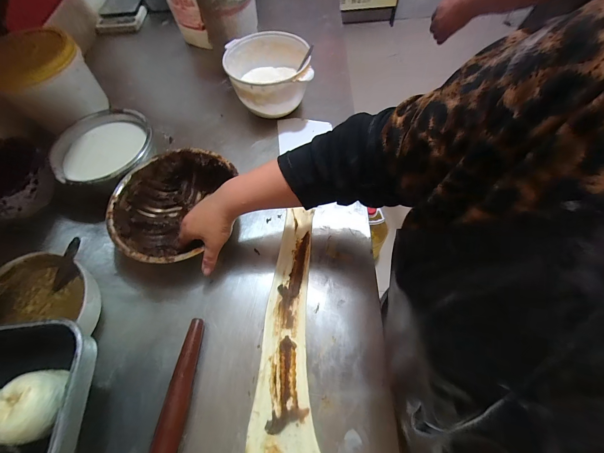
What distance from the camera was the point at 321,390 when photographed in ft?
1.262

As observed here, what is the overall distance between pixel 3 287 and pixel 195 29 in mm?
761

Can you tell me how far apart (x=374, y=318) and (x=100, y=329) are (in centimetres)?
44.0

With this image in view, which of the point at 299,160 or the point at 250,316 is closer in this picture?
the point at 299,160

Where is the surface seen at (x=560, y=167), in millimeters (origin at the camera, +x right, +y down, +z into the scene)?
(150, -34, 155)

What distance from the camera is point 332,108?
67.6 centimetres

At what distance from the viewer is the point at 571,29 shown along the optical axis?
0.491 ft

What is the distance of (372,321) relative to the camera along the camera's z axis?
0.423 meters

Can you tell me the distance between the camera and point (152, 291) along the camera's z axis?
47.2 centimetres

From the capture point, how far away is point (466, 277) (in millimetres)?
206

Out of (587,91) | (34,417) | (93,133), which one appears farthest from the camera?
(93,133)

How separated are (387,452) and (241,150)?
1.910ft

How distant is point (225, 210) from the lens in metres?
0.380

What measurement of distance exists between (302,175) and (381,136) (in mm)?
108

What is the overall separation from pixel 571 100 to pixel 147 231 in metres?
0.564

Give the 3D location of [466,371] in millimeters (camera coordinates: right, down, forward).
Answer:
(120, 106, 196)

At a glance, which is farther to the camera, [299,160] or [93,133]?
[93,133]

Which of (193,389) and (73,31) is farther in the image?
(73,31)

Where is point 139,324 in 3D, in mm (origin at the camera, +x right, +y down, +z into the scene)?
(-264, 160, 436)

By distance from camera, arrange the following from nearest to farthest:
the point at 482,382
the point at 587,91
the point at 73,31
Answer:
1. the point at 587,91
2. the point at 482,382
3. the point at 73,31

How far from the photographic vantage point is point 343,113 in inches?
26.35

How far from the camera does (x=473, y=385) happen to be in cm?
18.8

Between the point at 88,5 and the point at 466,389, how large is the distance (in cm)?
137.4
